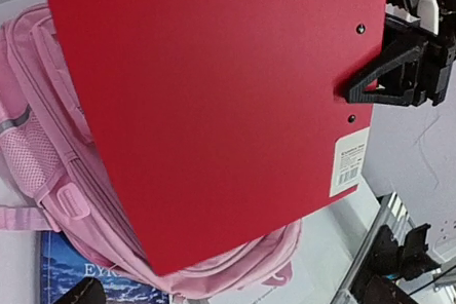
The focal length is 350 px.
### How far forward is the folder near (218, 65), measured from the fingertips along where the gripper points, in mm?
156

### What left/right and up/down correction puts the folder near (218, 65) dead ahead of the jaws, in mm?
15 to the left, 22 up

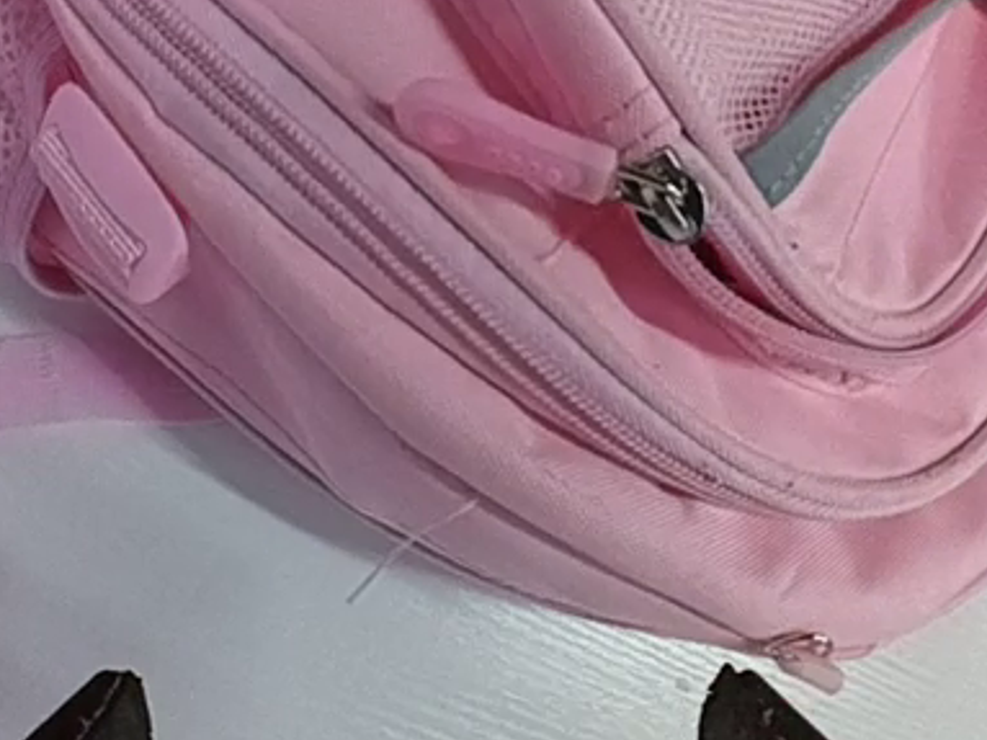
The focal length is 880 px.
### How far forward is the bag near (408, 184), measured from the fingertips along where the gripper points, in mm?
54

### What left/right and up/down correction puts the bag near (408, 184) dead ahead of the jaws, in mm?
5 to the left, 45 up

